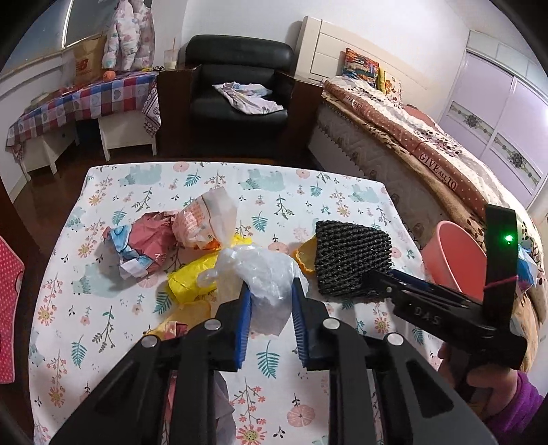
**Question:** Which of pixel [409, 126] and pixel [338, 153] is at the front, depth-wise?
**Answer:** pixel [409, 126]

**Question:** Depth estimate for pixel [156, 239], please.
**Answer:** 169 millimetres

**Question:** Is pixel [144, 279] nearer the camera than pixel [124, 160], or is it the reverse?
**Answer:** pixel [144, 279]

